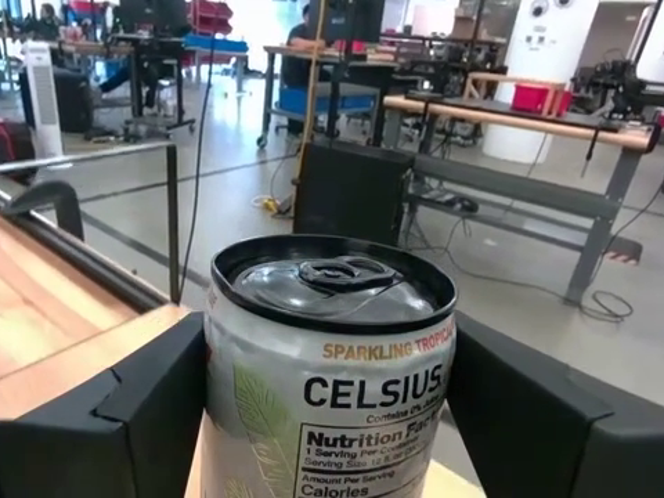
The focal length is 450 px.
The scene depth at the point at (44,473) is 4.1 centimetres.
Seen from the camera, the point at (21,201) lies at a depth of 55.5 centimetres.
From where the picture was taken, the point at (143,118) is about 440.3 centimetres away.
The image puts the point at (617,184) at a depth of 221.7 centimetres.
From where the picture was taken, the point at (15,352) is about 35.1 centimetres away.
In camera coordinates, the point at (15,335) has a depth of 37.0 centimetres.
